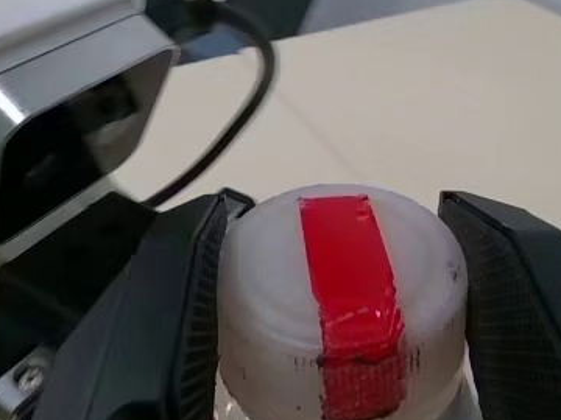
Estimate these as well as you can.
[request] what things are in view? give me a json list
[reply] ["whitish rounded object with a red strip", "black gripper jaws", "black cable", "silver metal casing", "cream surface"]
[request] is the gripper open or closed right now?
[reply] closed on an object
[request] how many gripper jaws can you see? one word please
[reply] two
[request] What's the z-distance of the surface at <382, 199> from the camera, in inches? Round it.
[reply] around 4 inches
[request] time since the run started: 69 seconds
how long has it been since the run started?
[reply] it's been 69 seconds since the run started.
[request] What is the true 3D distance from the surface at <228, 374> to the surface at <346, 224>, in inches? Round it.
[reply] around 1 inch
